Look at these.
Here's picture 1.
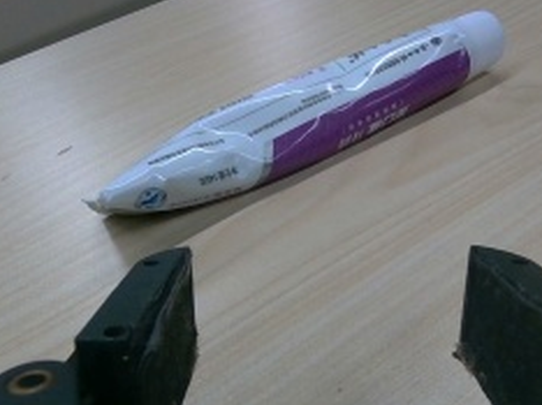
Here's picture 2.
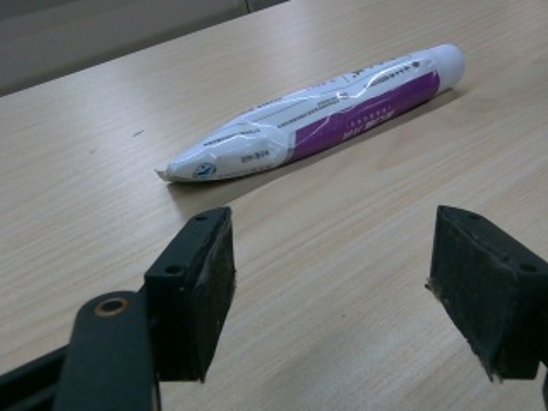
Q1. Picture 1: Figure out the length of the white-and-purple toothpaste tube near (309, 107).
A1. 0.192 m

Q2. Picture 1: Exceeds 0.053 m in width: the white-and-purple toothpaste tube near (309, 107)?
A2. No

